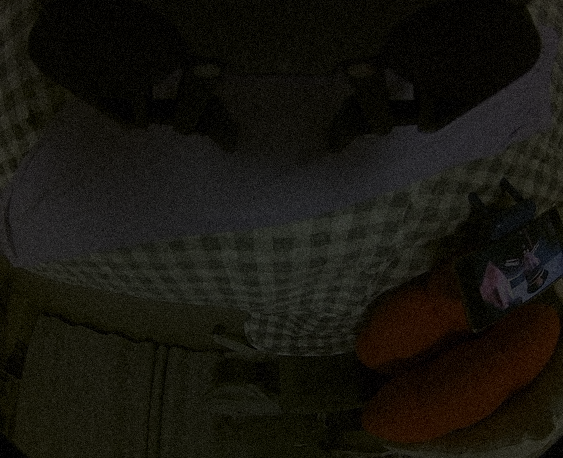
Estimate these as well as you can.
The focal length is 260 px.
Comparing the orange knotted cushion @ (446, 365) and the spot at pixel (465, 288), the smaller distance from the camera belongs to the spot at pixel (465, 288).
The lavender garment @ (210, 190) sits 19.0 centimeters from the camera.
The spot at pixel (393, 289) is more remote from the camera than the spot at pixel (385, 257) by 7.5 centimeters.
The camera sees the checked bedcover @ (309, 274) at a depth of 27.2 centimeters.
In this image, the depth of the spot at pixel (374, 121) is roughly 8.9 centimeters.
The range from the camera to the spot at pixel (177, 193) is 19.2 centimeters.
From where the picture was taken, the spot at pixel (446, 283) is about 26.5 centimeters away.
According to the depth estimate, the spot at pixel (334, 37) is 4.6 centimeters from the camera.
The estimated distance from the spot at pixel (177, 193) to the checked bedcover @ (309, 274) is 15.7 centimeters.
